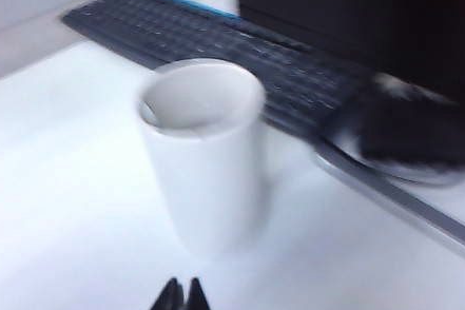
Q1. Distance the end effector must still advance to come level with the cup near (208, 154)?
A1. 16.1 cm.

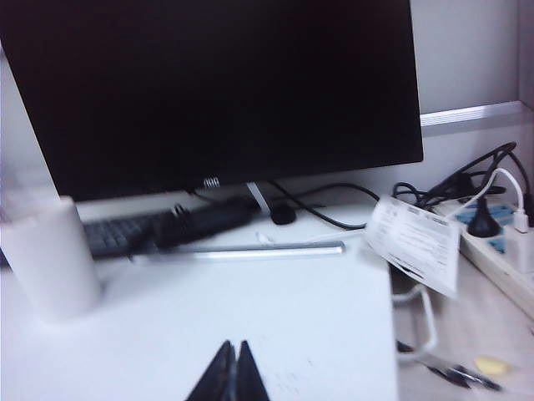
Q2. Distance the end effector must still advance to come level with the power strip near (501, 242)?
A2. 28.8 cm.

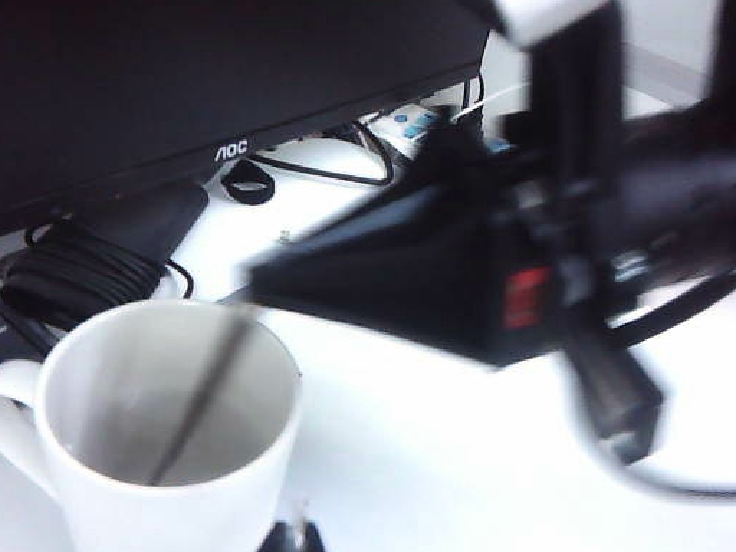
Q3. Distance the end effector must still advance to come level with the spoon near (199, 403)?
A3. 13.7 cm.

